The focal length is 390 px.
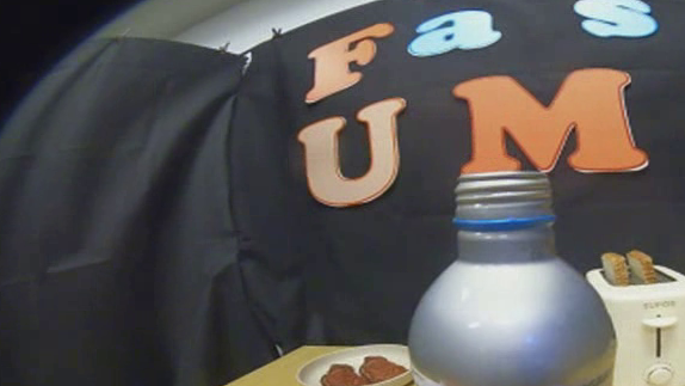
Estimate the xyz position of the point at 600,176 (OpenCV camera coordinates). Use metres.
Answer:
(0.434, -0.056, 0.575)

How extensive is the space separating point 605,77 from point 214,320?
1.084m

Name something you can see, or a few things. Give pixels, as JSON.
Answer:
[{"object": "white toaster", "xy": [654, 329]}]

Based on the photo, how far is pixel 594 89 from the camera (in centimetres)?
59.4

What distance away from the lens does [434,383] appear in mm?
91

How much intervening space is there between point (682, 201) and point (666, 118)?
0.179 metres

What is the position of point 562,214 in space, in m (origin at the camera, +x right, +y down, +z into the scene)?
(0.379, 0.031, 0.606)

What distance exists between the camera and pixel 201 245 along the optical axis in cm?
100.7

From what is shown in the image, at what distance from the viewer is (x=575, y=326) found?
0.257 feet

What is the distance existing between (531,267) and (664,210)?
63.3cm

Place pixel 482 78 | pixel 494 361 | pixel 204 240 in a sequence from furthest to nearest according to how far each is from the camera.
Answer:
pixel 204 240, pixel 482 78, pixel 494 361

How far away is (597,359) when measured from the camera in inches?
2.96

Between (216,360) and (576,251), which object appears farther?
(216,360)

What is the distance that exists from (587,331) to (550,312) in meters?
0.013

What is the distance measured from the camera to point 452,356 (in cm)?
8.7

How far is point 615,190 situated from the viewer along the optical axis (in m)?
0.557

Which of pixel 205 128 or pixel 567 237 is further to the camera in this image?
pixel 205 128

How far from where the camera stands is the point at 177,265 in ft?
3.174
